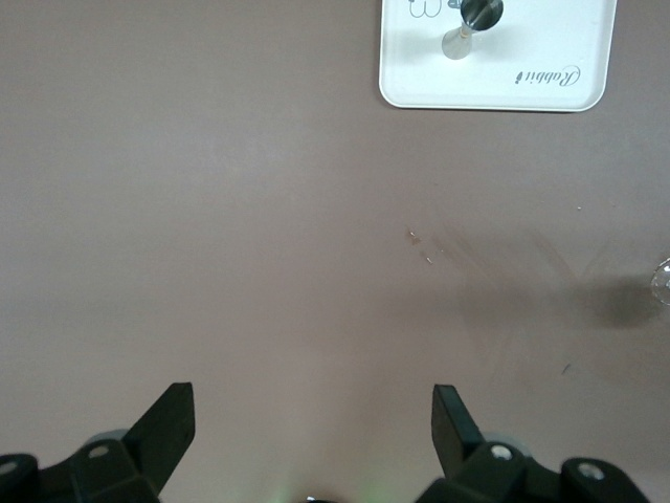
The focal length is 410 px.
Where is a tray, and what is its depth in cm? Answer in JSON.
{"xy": [544, 63], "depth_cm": 55.5}
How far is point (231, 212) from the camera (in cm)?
60.9
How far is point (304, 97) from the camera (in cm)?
57.8
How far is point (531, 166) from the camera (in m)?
0.580
